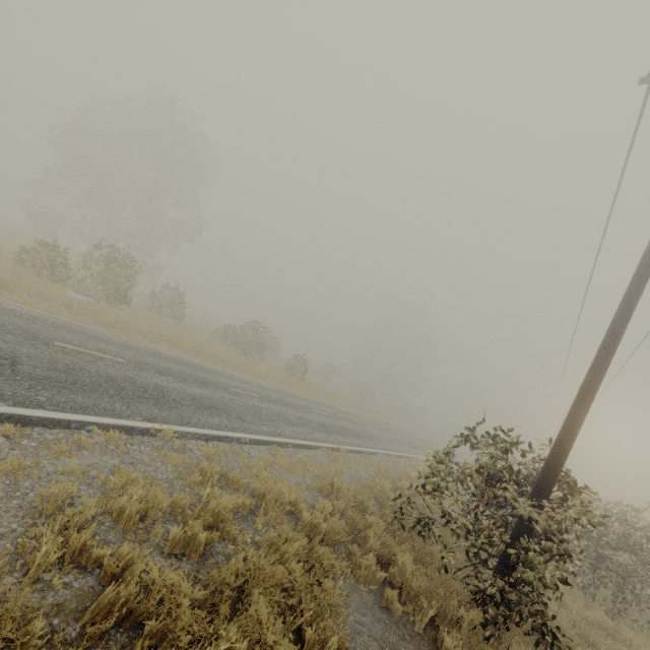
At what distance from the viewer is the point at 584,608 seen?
832 cm

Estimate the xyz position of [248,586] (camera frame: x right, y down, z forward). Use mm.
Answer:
(-959, 3272, 4066)

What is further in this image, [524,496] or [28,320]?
[28,320]

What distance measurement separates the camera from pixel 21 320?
27.8ft

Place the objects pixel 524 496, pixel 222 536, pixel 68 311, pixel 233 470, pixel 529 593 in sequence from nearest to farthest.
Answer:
1. pixel 222 536
2. pixel 529 593
3. pixel 524 496
4. pixel 233 470
5. pixel 68 311

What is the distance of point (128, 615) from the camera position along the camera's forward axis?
2.98 m

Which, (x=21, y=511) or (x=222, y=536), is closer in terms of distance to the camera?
(x=21, y=511)

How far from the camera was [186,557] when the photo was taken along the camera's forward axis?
13.3 ft

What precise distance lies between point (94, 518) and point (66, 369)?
4.33 meters

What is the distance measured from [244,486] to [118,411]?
2.91 meters

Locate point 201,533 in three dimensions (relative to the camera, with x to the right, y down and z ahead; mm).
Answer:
(-1603, 2712, 4223)

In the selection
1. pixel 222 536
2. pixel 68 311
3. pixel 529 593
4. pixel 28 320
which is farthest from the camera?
pixel 68 311

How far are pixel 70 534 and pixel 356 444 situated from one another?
42.3ft

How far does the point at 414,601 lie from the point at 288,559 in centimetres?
275

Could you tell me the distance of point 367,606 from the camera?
17.1ft

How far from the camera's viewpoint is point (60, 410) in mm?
5477

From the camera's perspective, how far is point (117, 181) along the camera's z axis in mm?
31453

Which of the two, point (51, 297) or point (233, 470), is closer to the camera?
point (233, 470)

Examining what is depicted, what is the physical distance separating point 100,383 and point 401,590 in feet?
24.4

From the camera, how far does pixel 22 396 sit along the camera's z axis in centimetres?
529

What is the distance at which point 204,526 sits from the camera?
4.56m

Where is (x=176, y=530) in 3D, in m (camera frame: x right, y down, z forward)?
(-1.82, 2.51, 3.97)
